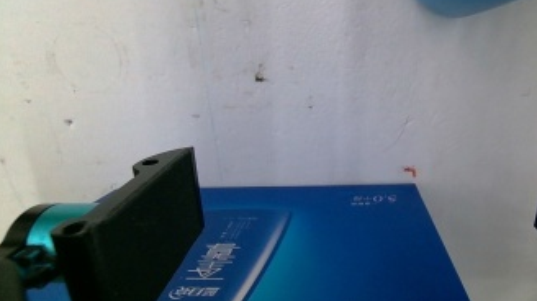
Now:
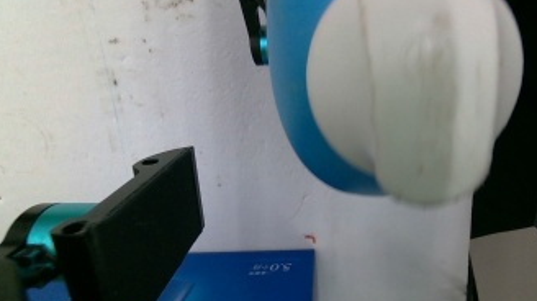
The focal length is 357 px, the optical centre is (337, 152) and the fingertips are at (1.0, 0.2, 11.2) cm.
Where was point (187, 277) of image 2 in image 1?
[283, 206]
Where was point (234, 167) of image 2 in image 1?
[329, 86]
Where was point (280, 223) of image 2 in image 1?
[378, 153]
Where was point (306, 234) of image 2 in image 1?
[406, 167]
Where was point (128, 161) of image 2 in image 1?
[208, 79]
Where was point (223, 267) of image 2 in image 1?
[318, 199]
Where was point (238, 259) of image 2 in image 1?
[331, 191]
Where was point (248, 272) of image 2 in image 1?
[349, 203]
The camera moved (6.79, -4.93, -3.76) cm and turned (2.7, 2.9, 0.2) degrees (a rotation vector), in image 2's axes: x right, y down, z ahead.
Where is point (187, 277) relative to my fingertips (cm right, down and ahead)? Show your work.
In image 1: (283, 206)
Lens distortion: small
Corrected for the turn = (283, 206) rotated by (-2.7, -2.9, -0.2) degrees = (264, 224)
Disparity in x = 264 - 187 = 77 px
Pixels from centre = 264 - 337 = -73 px
Depth = (focal length × move right - pixels from centre × move ahead) / disparity = (357 × 6.79 - (-73) × (-3.76)) / 77 = (2424.03 - 274.48) / 77 = 2149.55 / 77 = 27.9 cm
Right of the camera ≈ -11.8 cm
Down from the camera ≈ 9.9 cm
From the fingertips = (right, down, depth) - fingertips = (-11.8, 9.9, 27.9) - (1.0, 0.2, 11.2) = (-12.8, 9.7, 16.7) cm
Would closing now pinch that exact spot? no
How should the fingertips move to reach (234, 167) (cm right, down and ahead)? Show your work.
In image 1: (329, 86)
Lens distortion: small
Corrected for the turn = (329, 86) rotated by (-2.7, -2.9, -0.2) degrees = (311, 103)
Disparity in x = 311 - 234 = 77 px
Pixels from centre = 311 - 337 = -26 px
Depth = (focal length × move right - pixels from centre × move ahead) / disparity = (357 × 6.79 - (-26) × (-3.76)) / 77 = (2424.03 - 97.76) / 77 = 2326.27 / 77 = 30.2 cm
Right of the camera = (x - centre x) × depth / focal length = (234 - 337) × 30.2 / 357 = -8.7 cm
Down from the camera = (y - centre y) × depth / focal length = (167 - 152) × 30.2 / 357 = 1.3 cm
From the fingertips = (right, down, depth) - fingertips = (-8.7, 1.3, 30.2) - (1.0, 0.2, 11.2) = (-9.7, 1.1, 19.0) cm
Would closing now pinch that exact spot? no
